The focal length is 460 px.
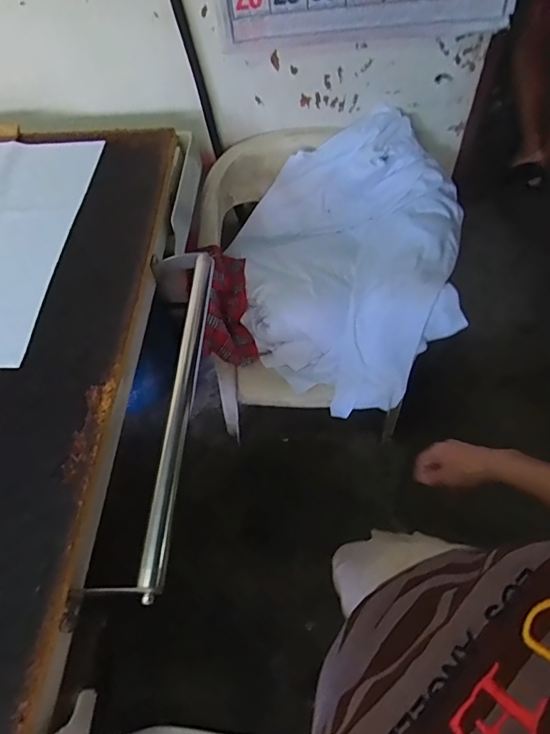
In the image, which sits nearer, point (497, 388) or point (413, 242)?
point (413, 242)

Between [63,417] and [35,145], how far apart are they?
0.664 meters

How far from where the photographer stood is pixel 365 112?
1084 millimetres

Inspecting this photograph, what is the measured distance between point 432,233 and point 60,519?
89.3cm

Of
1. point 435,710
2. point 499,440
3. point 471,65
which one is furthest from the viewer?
point 499,440

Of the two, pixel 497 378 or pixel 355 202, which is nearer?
pixel 355 202

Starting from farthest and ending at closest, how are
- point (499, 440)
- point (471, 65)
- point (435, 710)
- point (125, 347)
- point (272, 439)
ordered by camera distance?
point (499, 440) > point (272, 439) > point (471, 65) > point (125, 347) > point (435, 710)

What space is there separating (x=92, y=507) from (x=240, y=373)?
0.614m

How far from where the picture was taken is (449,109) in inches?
42.75

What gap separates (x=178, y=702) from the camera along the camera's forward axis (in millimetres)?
1089

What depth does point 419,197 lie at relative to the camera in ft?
3.341

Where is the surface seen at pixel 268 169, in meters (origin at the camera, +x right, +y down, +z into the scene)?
(-0.017, -0.494, 1.148)

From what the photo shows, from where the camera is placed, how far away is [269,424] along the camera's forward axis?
146.7 centimetres

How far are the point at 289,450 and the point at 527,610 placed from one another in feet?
3.986

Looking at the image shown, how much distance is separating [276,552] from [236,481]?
0.229m

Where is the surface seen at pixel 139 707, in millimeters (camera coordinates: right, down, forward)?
(-309, 780, 1054)

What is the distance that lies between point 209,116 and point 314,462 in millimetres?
1004

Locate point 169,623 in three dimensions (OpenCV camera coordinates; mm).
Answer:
(-262, 634, 1138)

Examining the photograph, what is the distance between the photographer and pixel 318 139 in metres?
1.119

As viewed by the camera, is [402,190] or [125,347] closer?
[125,347]

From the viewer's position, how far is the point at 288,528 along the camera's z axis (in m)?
1.344

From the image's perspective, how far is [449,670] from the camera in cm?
25.9

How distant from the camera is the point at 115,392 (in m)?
0.633
